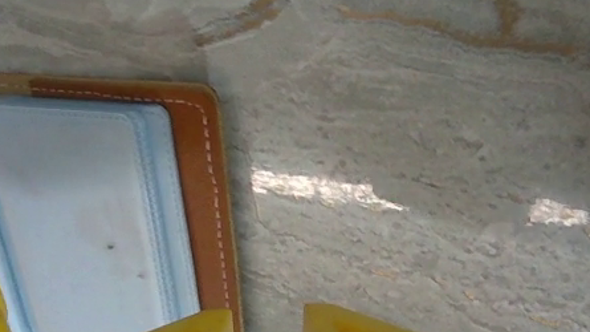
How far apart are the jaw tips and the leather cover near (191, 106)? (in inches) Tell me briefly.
Straight-line range from the fingertips to the leather cover near (191, 106): 2.0 in.
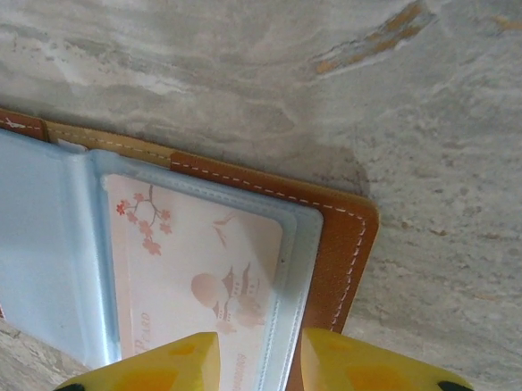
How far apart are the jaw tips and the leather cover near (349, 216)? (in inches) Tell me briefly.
Straight-line range from the fingertips to the leather cover near (349, 216): 1.7 in.
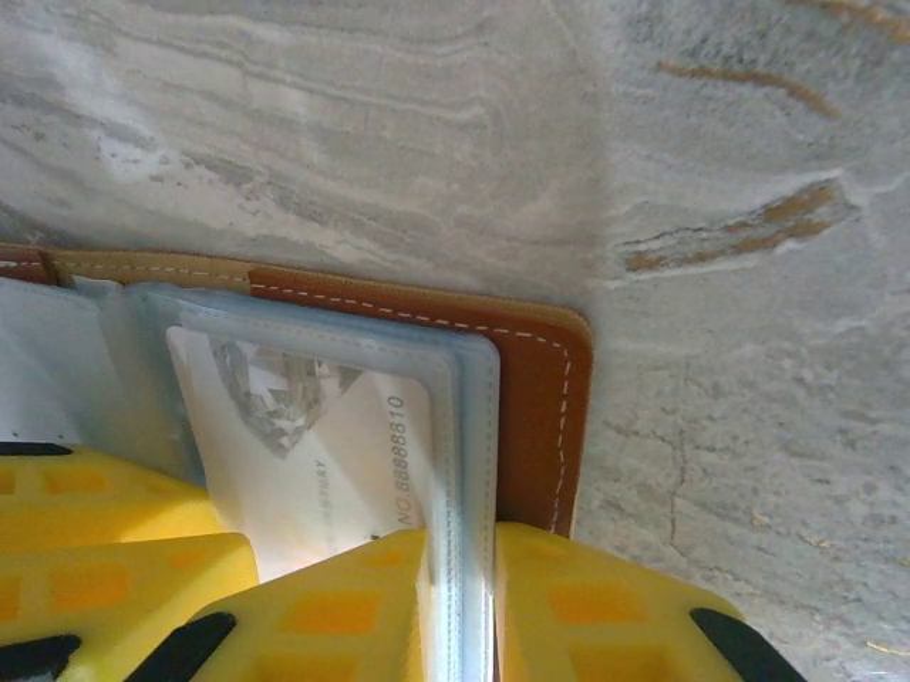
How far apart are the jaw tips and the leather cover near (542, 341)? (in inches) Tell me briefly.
Straight-line range from the fingertips to the leather cover near (542, 341): 1.6 in.
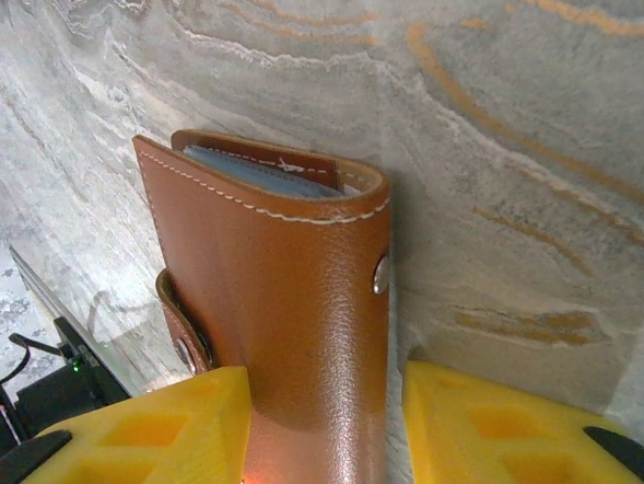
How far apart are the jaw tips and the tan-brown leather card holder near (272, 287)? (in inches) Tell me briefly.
Straight-line range from the fingertips to the tan-brown leather card holder near (272, 287): 1.3 in.
